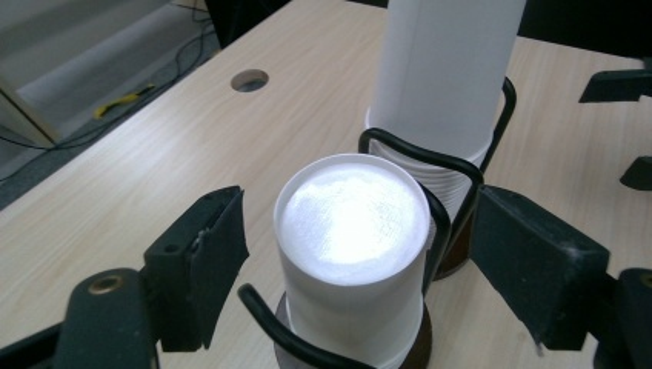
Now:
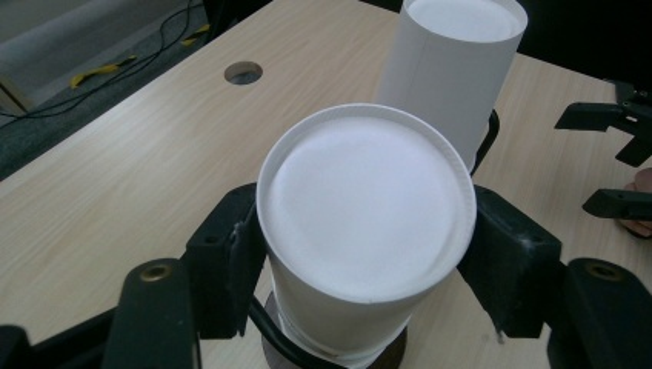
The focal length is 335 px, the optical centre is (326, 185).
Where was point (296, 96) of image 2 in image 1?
[302, 98]
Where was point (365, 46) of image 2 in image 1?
[371, 46]
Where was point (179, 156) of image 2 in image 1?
[187, 164]
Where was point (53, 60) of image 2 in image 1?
[78, 94]
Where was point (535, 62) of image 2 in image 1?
[551, 46]
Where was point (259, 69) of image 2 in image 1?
[265, 76]
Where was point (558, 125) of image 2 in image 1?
[583, 98]
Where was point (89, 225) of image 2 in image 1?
[100, 236]
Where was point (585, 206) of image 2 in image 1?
[623, 180]
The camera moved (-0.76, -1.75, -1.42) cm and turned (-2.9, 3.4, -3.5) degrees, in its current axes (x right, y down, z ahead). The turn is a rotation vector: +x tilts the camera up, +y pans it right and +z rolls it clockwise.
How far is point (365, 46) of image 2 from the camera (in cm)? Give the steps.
Match in image 1: (371, 46)
Lens distortion: small
Corrected for the turn = (371, 46) rotated by (2.9, -3.4, 3.5) degrees = (361, 29)
Disparity in y = 29 - 46 = -17 px
Pixels from centre = 29 - 185 = -156 px
Depth = (focal length · move down - pixels from centre · move ahead) / disparity = (335 · (-1.75) - (-156) · (-1.42)) / (-17) = (-586.25 - 221.52) / (-17) = -807.77 / (-17) = 47.5 cm
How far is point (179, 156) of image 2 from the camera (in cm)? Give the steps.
Match in image 1: (187, 164)
Lens distortion: small
Corrected for the turn = (187, 164) rotated by (2.9, -3.4, 3.5) degrees = (164, 137)
Disparity in y = 137 - 156 = -19 px
Pixels from centre = 137 - 185 = -48 px
Depth = (focal length · move down - pixels from centre · move ahead) / disparity = (335 · (-1.75) - (-48) · (-1.42)) / (-19) = (-586.25 - 68.16) / (-19) = -654.41 / (-19) = 34.4 cm
